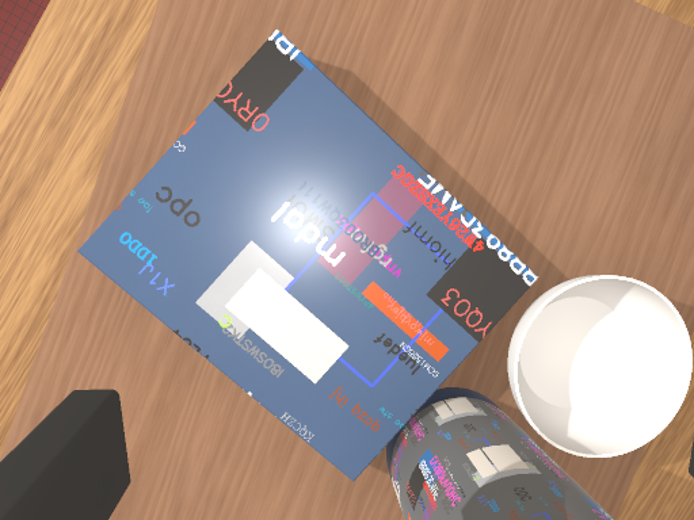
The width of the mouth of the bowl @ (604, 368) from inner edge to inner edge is 80 mm.
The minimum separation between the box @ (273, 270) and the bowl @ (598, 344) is 8 mm.
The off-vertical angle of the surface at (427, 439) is 0°.
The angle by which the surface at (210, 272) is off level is 0°.
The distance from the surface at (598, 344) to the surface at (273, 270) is 163 mm.
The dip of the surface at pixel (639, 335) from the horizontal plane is 47°.
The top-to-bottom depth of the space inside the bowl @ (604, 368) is 26 mm.
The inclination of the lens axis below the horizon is 83°.
